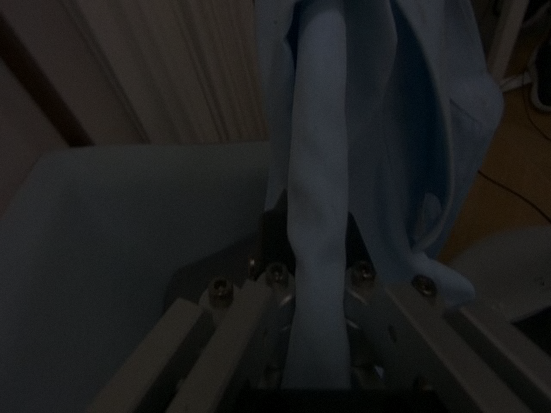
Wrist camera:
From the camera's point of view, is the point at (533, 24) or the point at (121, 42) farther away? The point at (533, 24) lies farther out.
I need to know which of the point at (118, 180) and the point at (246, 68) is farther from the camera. The more distant is the point at (246, 68).
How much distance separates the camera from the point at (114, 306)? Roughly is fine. Maybe 624 millimetres.
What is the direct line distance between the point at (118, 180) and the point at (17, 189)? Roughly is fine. Roughly 195 millimetres.
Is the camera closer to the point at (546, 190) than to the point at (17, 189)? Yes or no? No
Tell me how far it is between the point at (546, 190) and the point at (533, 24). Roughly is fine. Roughly 719 millimetres in a straight line.
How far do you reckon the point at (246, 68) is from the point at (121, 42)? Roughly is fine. Roughly 440 millimetres in a straight line.
